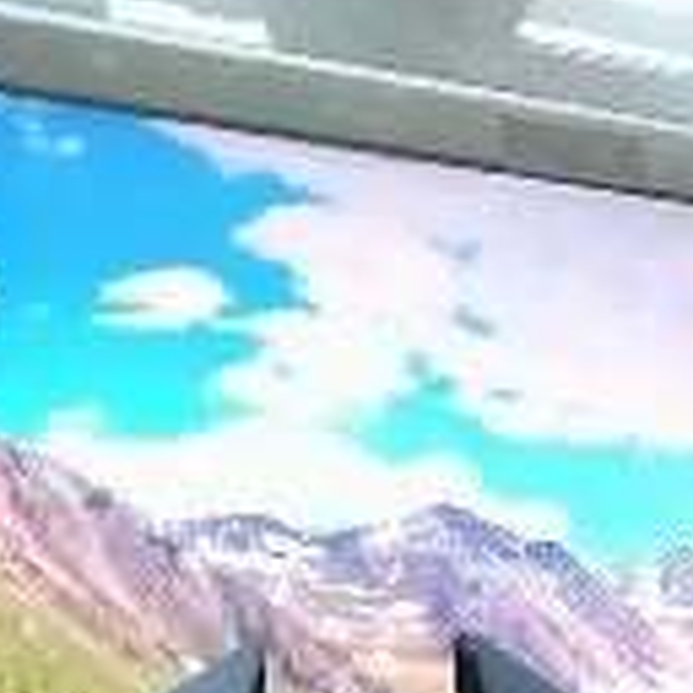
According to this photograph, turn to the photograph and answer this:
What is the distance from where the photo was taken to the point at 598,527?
0.710 meters

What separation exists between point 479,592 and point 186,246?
0.264m

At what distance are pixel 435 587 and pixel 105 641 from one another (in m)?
0.173

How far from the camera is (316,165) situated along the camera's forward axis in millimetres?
822

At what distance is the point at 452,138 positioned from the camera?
0.857m

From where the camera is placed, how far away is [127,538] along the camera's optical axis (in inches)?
25.47

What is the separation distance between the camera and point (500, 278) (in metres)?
0.798

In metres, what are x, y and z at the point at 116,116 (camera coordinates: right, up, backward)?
(-0.142, 0.142, -0.818)

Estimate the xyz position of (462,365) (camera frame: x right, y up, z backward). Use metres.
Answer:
(0.067, -0.011, -0.754)

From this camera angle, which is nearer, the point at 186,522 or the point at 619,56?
the point at 186,522

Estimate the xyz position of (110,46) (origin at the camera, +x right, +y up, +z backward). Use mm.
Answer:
(-149, 190, -845)

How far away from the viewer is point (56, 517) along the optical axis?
64.5 cm

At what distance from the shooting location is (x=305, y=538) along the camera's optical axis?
0.674 m

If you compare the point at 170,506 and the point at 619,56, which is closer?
the point at 170,506

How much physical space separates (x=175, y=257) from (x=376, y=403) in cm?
14.5

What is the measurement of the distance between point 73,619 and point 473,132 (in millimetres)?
425

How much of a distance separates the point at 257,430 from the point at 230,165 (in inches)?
7.51

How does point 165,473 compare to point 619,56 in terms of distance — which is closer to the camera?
point 165,473

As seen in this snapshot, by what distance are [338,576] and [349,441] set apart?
0.082m

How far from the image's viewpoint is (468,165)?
2.796ft

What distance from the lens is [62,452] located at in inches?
26.21
